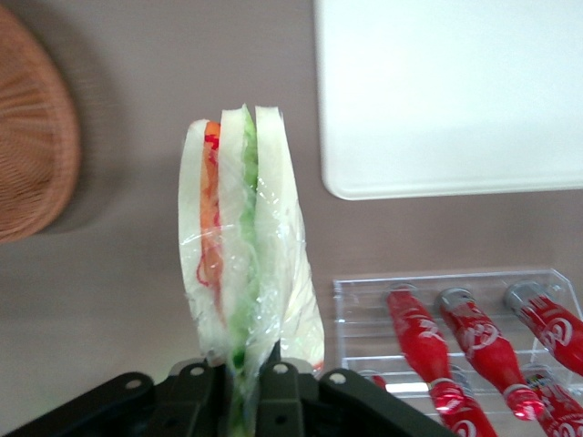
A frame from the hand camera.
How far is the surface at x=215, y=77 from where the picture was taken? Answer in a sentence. The depth is 0.410 meters.
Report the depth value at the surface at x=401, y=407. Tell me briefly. Approximately 0.097 meters.
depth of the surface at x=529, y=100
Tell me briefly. Roughly 0.407 meters.
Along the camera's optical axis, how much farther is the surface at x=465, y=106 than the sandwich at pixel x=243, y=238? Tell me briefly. by 0.290 meters
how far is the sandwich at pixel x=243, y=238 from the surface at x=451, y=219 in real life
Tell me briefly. Just about 0.411 meters.
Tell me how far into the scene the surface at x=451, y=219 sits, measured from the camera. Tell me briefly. Close to 0.466 meters.
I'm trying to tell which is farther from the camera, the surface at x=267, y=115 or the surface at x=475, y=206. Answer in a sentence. The surface at x=475, y=206 lies farther out.
